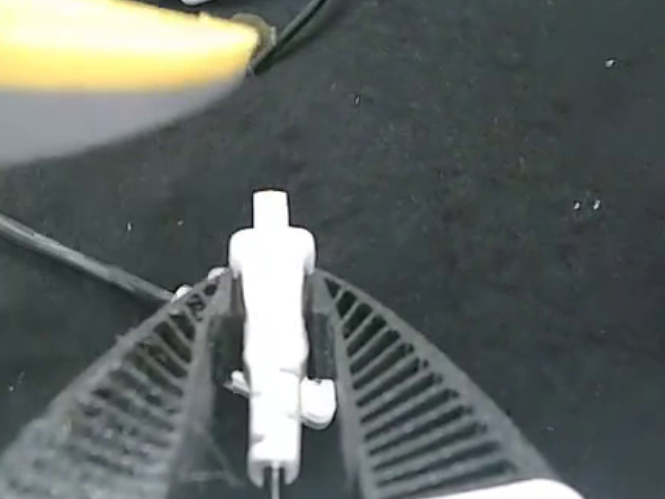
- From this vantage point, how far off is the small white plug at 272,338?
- Somewhere near 121 mm.
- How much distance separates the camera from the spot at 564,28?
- The depth is 273 mm.
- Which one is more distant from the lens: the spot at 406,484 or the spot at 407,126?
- The spot at 407,126 is the more distant one.
